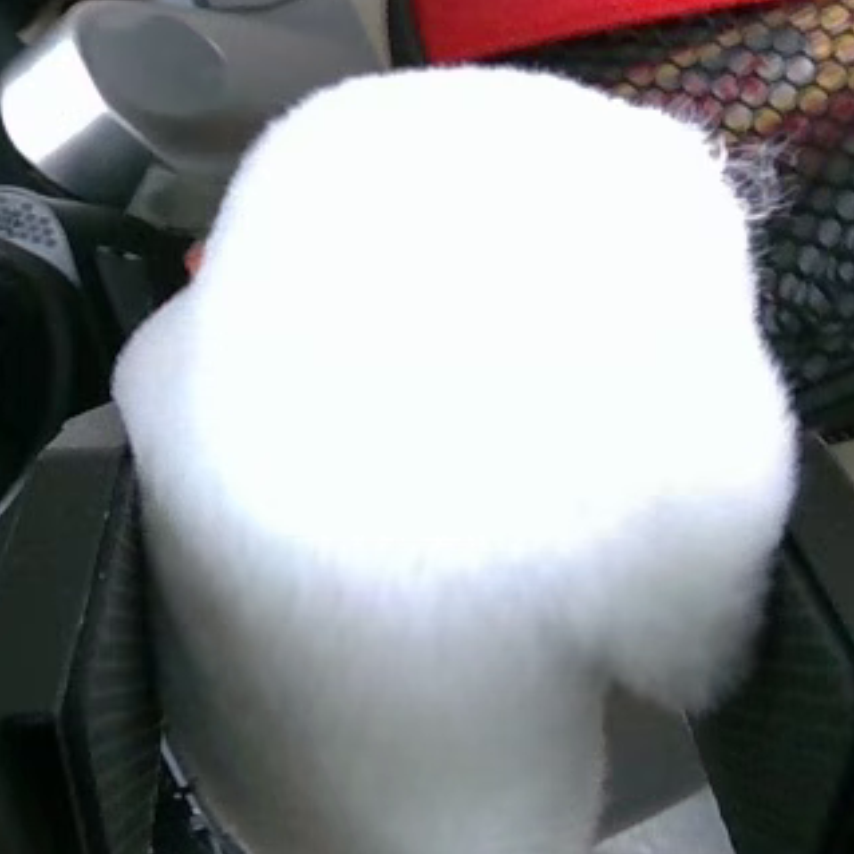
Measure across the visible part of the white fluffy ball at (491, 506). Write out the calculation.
Real size ≈ 4.6 cm
Opposite edges: (148, 561), (799, 457)
Size in pixels = √((799 − 148)² + (561 − 457)²) = 659 px
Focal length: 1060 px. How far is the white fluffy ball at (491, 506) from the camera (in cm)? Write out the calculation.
Distance = focal length × real size / size in pixels = 1060 × 4.6 / 659 = 7.4 cm
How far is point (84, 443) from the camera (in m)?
0.082
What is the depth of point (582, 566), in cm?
6.7
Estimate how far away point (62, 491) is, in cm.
7.7
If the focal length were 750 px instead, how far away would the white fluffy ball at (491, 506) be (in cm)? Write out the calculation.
Distance = focal length × real size / size in pixels = 750 × 4.6 / 659 = 5.2 cm
